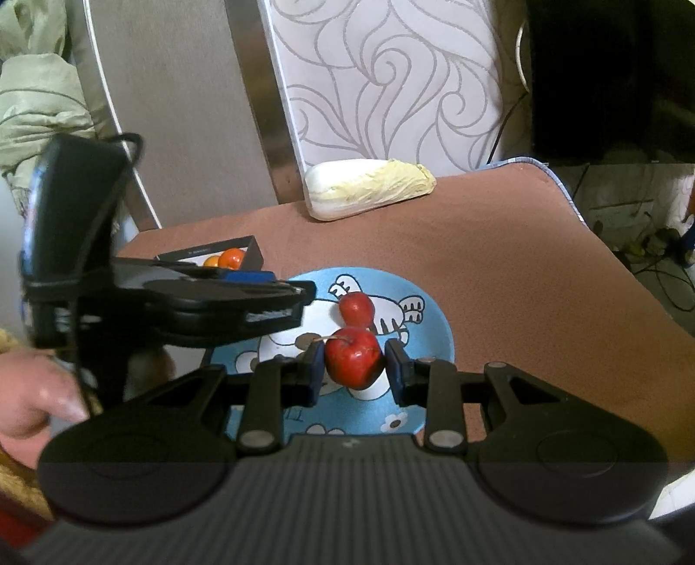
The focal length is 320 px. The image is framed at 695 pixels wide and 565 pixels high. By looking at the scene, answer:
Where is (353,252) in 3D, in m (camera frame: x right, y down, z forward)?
(0.002, -0.018, 0.402)

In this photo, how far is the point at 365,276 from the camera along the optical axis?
12.57 inches

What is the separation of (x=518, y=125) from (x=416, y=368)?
2.145ft

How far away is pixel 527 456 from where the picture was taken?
0.046 metres

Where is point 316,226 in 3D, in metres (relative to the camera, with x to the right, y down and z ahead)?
(-0.052, -0.061, 0.472)

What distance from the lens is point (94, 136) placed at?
44.5 centimetres

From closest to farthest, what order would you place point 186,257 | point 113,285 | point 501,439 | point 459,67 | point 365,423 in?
point 501,439 < point 113,285 < point 365,423 < point 186,257 < point 459,67

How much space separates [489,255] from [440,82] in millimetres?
383

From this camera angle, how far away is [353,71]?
512 mm

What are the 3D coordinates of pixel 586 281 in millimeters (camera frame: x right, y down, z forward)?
(260, 15, 289)

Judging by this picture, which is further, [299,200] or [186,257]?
[299,200]

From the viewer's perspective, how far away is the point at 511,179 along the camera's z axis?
1.654 ft

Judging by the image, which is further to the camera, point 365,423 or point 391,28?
point 391,28

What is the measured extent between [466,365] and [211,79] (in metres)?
0.561

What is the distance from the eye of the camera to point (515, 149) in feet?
1.946

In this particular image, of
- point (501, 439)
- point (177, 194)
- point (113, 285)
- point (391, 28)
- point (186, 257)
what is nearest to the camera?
point (501, 439)

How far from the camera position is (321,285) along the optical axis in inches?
12.93

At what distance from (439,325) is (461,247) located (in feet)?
0.498

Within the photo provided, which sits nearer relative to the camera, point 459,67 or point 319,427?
point 319,427

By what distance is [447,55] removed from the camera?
0.497 meters

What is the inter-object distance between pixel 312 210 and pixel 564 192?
44.8 cm

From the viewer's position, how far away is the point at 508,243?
1.195 feet

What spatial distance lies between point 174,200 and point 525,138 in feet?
2.434
